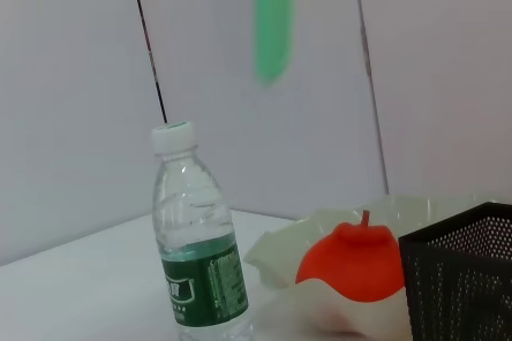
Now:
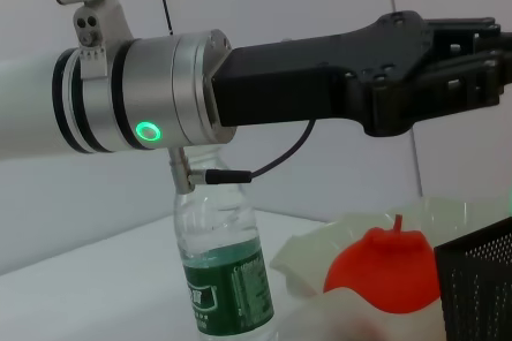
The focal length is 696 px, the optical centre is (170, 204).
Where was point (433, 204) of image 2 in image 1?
[398, 201]
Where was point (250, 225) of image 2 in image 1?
[226, 221]
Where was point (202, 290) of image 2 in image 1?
[180, 283]
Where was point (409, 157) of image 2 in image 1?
[376, 156]
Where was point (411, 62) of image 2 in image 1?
moved
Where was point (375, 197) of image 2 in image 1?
[344, 195]
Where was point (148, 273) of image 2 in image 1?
[125, 270]
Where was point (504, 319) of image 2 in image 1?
[462, 303]
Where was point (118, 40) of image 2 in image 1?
moved
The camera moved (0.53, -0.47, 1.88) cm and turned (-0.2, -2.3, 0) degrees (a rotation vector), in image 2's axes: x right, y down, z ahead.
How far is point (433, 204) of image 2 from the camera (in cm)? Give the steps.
Match in image 1: (398, 201)
Lens distortion: small
Corrected for the turn = (398, 201) rotated by (0.2, 2.3, 0) degrees = (429, 199)
Parallax in y = 199 − 204 = -5 px, too small to triangulate
Depth by eye ≈ 60.1 cm
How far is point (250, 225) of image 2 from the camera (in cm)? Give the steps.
Match in image 1: (226, 221)
Lens distortion: small
Corrected for the turn = (226, 221) rotated by (0.2, 2.3, 0) degrees = (254, 219)
Parallax in y = 219 − 225 = -6 px, too small to triangulate
Depth by eye ≈ 49.6 cm
